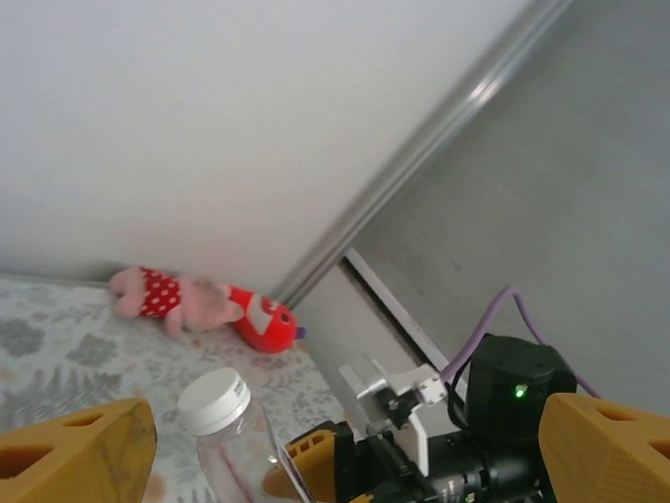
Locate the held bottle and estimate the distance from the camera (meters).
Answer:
(226, 433), 0.251 meters

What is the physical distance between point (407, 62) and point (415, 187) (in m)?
0.290

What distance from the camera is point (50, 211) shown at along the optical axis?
2.028 ft

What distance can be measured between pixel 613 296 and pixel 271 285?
73.6 centimetres

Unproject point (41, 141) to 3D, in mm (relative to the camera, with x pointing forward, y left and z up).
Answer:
(547, 367, 137)

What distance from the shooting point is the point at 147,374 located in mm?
635

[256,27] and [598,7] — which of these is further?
[598,7]

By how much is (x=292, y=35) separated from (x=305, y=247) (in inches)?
20.69

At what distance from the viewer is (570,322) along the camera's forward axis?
2.644 ft

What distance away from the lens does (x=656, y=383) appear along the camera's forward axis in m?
0.723

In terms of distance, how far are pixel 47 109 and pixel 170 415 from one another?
0.425 meters

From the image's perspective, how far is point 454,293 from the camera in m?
0.933

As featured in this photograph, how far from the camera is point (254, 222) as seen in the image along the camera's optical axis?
35.00 inches

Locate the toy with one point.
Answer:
(198, 305)

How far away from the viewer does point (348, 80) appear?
76.8cm

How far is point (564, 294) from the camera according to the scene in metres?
0.817

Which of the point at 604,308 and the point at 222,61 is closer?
the point at 222,61

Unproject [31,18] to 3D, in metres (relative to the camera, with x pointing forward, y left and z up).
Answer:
(0.457, 0.316, 0.243)

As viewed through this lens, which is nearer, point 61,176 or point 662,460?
point 662,460
